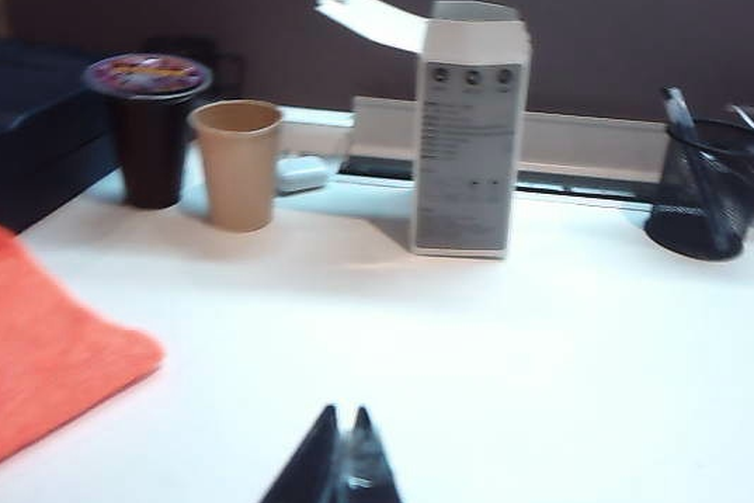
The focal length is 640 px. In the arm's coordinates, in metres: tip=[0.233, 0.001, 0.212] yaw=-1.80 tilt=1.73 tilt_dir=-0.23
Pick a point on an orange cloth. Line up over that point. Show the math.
Orange cloth: pixel (21, 349)
Going straight down, the gripper lands: below the image
Offset right in the image: about -0.216 m
Offset up in the image: about 0.243 m
Image right, in the arm's axes = (cos(yaw), sin(yaw)) = (cos(-1.80), sin(-1.80)) = (-0.227, -0.974)
Image up, in the arm's axes = (-sin(yaw), cos(yaw)) = (0.974, -0.227)
Move = offset right * image right + offset up * image up = -0.216 * (-0.227, -0.974) + 0.243 * (0.974, -0.227) = (0.286, 0.155) m
Target = tip + move = (0.233, 0.001) + (0.286, 0.155) = (0.519, 0.156) m
Distance to move = sqrt(0.286^2 + 0.155^2) = 0.325 m
Lined up to begin with (within 0.02 m)? 0.325 >= 0.02, so no
